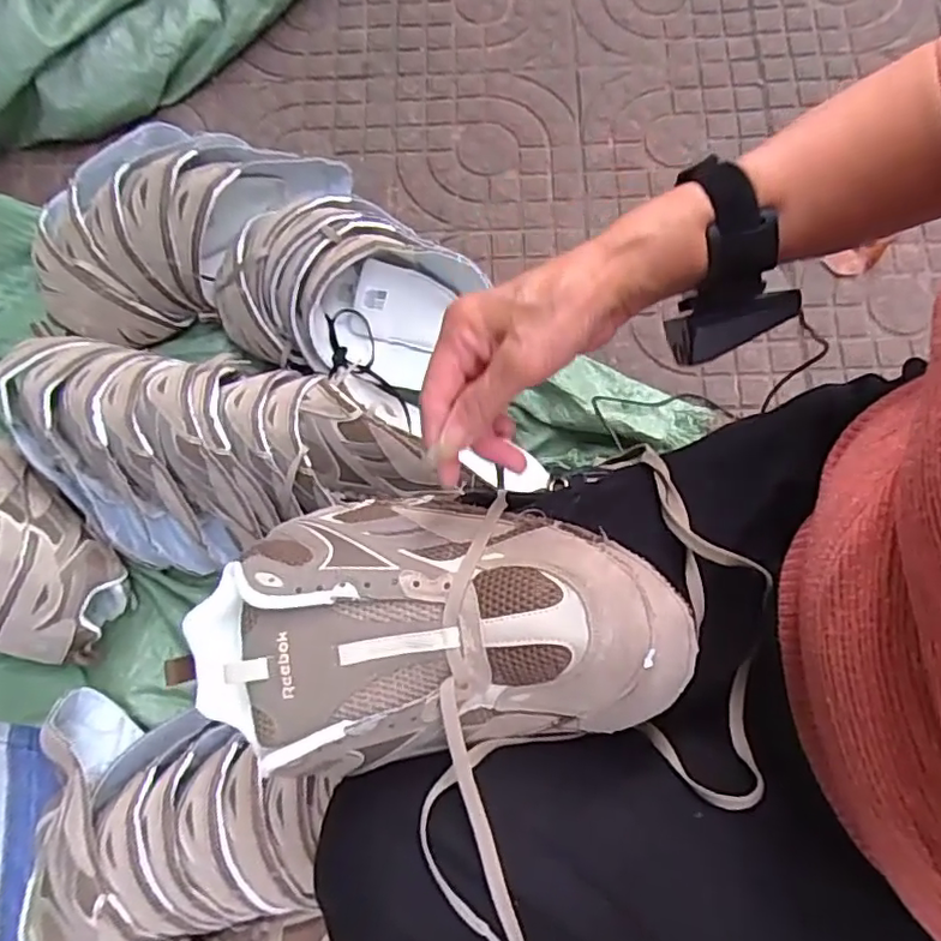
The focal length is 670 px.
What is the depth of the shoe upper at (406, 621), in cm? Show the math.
Edge pixels: (196, 691), (692, 611)
True size ≈ 27.3 cm
Size in the image = √((692 - 196)² + (691 - 611)²) = 502 px
Depth = focal length · true size / size in the image = 670 · 27.3 / 502 = 36.4 cm
